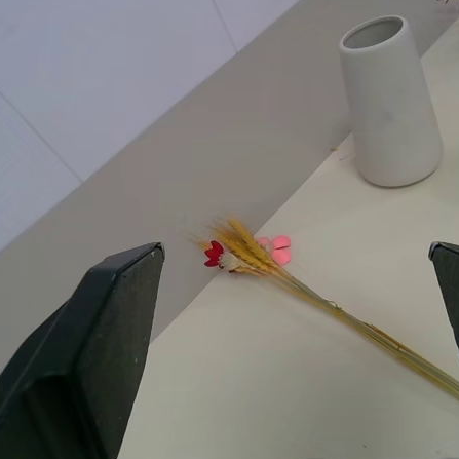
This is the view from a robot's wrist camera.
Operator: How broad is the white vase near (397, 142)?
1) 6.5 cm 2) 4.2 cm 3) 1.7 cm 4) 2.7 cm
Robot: 1
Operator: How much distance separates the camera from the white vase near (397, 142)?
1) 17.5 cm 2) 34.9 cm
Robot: 2
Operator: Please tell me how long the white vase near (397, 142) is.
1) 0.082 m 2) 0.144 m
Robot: 2
